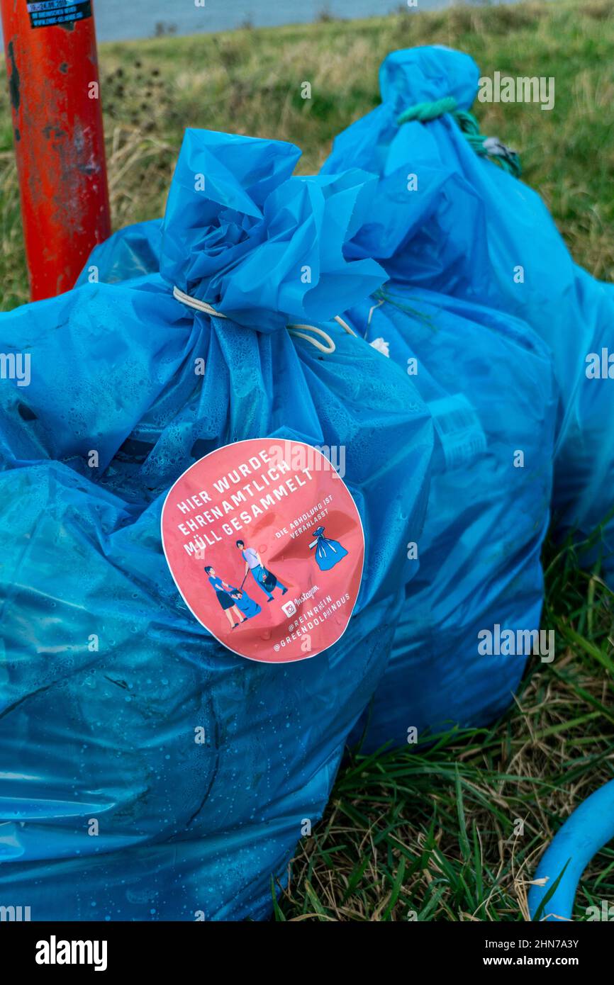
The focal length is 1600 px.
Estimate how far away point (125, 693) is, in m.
1.162
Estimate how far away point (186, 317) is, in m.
1.303
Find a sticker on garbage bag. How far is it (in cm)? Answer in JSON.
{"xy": [266, 548], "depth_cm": 119.4}
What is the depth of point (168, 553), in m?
1.175
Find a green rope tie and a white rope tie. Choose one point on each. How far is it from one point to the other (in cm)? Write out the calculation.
Green rope tie: at (466, 130), depth ≈ 169.2 cm
White rope tie: at (291, 328), depth ≈ 132.3 cm
Difference in the image plane ≈ 30.7 cm
Depth difference = 169.2 - 132.3 = 36.9 cm
Distance = sqrt(difference in the image plane^2 + depth difference^2) = sqrt(30.7^2 + 36.9^2) = 48.0 cm
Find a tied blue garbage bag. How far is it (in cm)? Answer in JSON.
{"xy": [471, 437], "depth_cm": 144.3}
